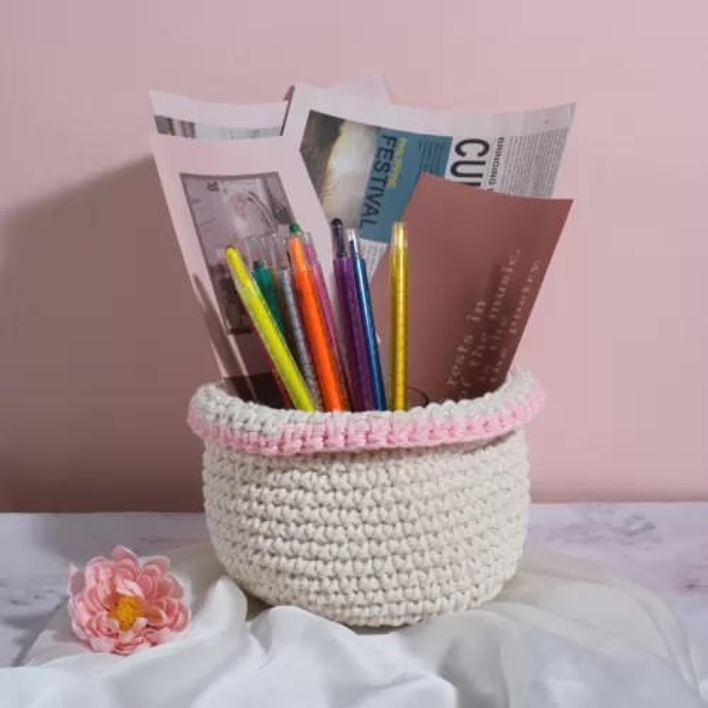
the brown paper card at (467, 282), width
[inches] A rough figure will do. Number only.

3

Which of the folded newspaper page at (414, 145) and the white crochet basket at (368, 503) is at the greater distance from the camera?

folded newspaper page

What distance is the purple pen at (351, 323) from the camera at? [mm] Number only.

657

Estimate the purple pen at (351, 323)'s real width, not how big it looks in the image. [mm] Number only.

10

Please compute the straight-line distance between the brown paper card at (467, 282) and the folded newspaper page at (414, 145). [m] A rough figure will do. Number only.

0.10

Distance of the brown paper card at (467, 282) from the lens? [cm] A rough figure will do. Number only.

68

